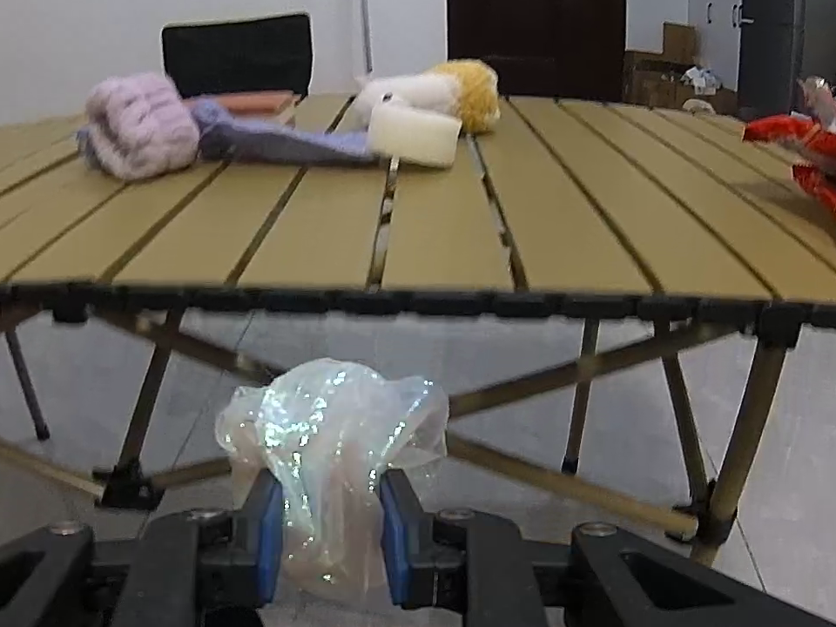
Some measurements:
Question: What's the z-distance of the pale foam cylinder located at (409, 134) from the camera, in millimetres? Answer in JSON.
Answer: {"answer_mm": 391}

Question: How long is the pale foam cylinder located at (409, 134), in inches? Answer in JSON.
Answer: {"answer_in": 2.2}

